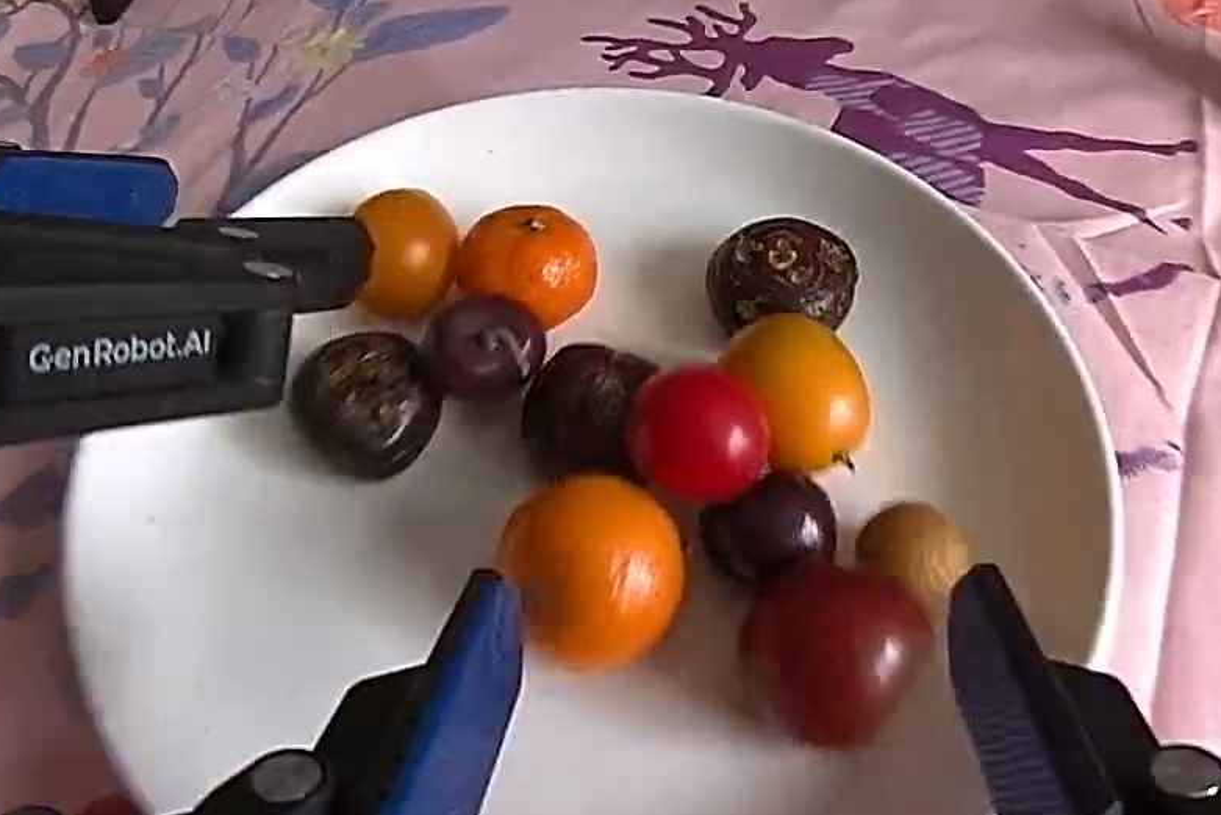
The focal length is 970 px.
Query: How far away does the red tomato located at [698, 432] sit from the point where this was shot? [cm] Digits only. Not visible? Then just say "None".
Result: 20.2
